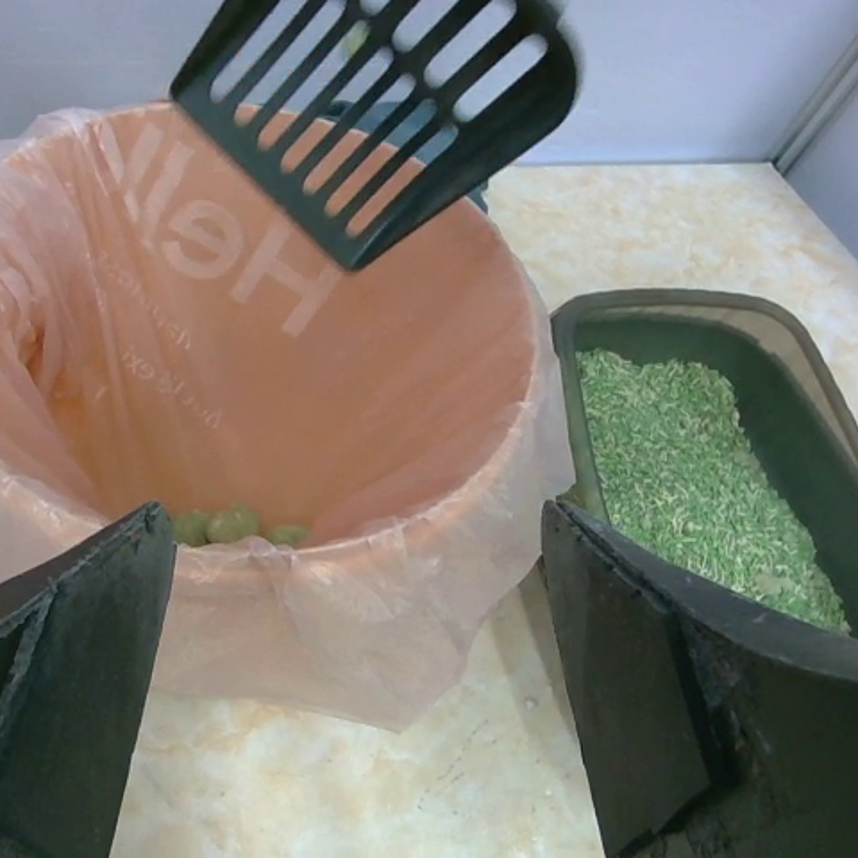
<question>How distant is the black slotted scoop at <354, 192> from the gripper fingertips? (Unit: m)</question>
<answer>0.156</answer>
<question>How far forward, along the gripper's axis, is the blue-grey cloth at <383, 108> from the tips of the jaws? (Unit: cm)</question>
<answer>15.6</answer>
